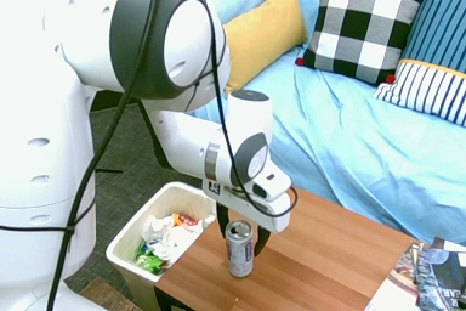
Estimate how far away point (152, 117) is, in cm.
70.4
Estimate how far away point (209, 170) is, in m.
0.776
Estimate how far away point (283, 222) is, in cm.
90.6
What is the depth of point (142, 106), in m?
0.686
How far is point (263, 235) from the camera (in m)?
0.957
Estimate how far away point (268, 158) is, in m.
0.883
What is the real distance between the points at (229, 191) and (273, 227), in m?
0.116
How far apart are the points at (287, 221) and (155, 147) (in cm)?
28.7
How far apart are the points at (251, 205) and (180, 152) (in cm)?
20.7
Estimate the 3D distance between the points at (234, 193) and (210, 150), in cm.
19.7
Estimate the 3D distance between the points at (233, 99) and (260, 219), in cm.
24.4
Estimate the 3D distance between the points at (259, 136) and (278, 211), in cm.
16.0
